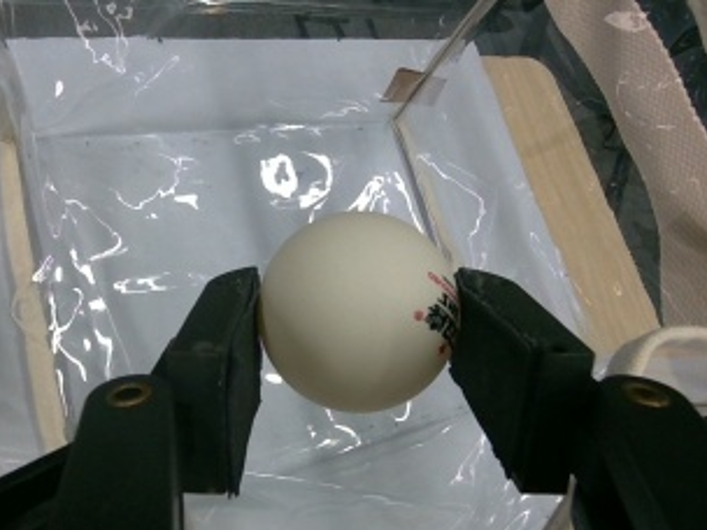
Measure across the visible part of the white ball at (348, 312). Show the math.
Real span ≈ 3.4 cm
Endpoints: (261, 312), (456, 312)
Apparent span = 456 − 261 = 195 px
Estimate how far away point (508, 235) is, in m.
0.353
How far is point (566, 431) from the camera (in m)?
0.072
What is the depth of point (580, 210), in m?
0.399
